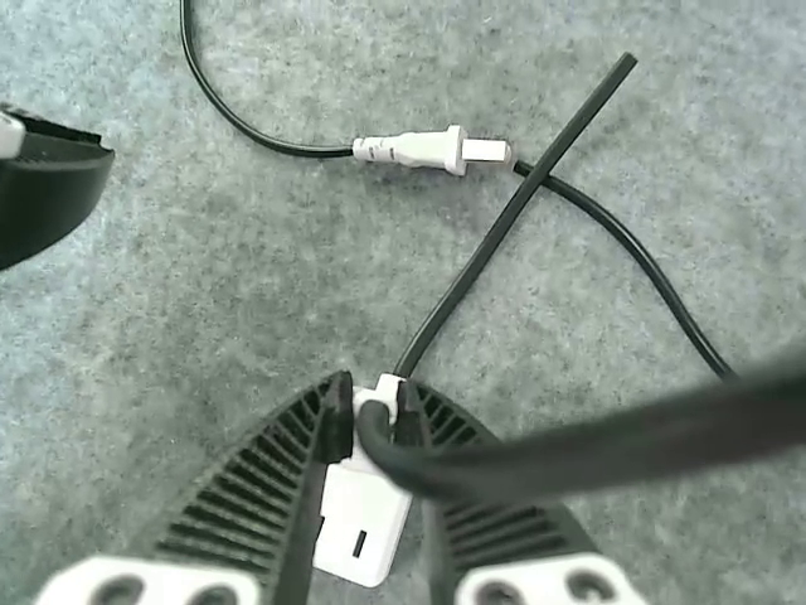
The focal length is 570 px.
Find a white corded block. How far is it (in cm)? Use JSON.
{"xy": [365, 509], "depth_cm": 16.6}
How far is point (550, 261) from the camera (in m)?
0.196
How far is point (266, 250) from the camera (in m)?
0.202
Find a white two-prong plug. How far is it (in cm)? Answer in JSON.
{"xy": [448, 150], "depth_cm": 18.4}
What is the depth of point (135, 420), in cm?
18.4
